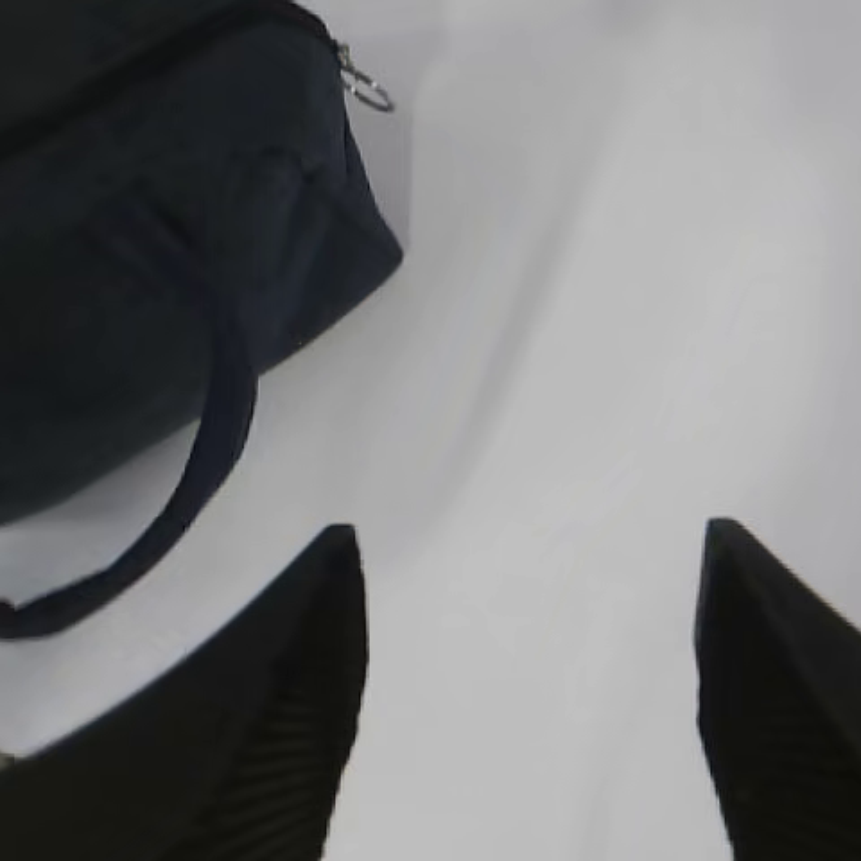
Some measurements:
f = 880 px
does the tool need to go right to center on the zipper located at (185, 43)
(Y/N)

N

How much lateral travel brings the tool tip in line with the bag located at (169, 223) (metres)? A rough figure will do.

0.11 m left, more or less.

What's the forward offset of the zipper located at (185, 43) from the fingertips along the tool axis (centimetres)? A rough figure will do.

20 cm from the fingertips.

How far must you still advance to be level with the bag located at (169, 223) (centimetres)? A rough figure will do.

Estimated 18 cm.

